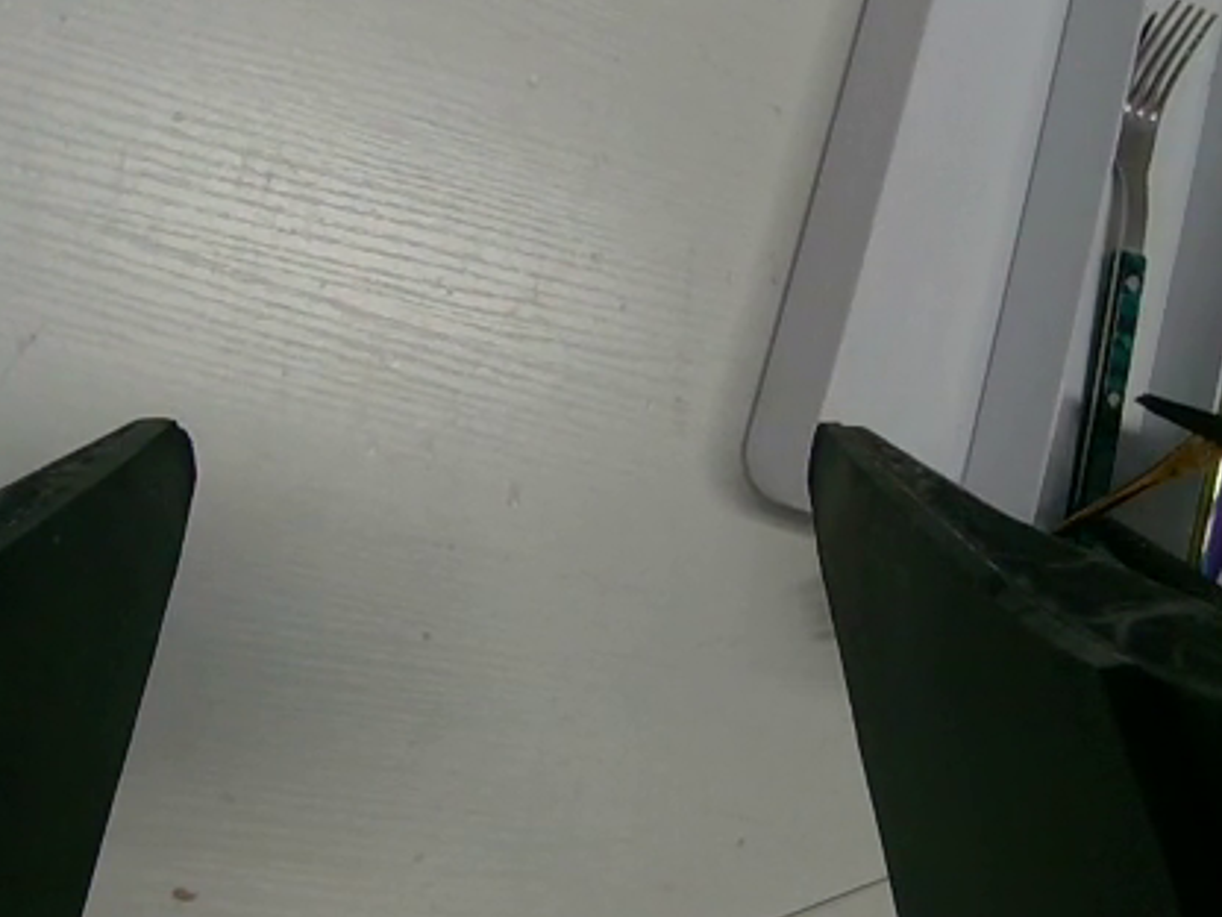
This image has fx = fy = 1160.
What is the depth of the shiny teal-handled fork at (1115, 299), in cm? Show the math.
Actual span ≈ 21.1 cm
Edges: (1069, 506), (1182, 1)
Span in the image = sqrt((1182 - 1069)^2 + (506 - 1)^2) = 517 px
Distance from the camera = focal length * actual span / span in the image = 1160 * 21.1 / 517 = 47.3 cm
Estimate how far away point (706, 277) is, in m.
0.400
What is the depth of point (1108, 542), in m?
0.414
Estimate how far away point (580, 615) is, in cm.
38.2
